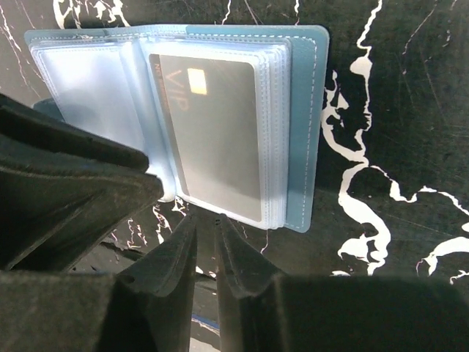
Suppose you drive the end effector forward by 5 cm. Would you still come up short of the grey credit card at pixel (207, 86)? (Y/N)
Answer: N.
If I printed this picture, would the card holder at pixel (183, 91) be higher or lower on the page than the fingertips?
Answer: Higher.
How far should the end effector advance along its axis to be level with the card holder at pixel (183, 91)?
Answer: Approximately 1.7 in.
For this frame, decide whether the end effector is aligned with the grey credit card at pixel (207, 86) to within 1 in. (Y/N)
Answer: N.
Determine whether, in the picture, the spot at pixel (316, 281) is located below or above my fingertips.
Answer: Below.
